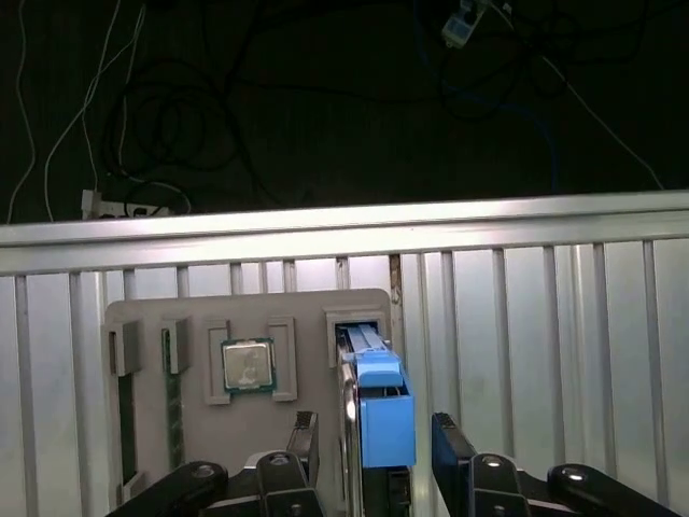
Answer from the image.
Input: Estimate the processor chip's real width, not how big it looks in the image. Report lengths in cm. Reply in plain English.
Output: The real width of the processor chip is roughly 3.5 centimetres.
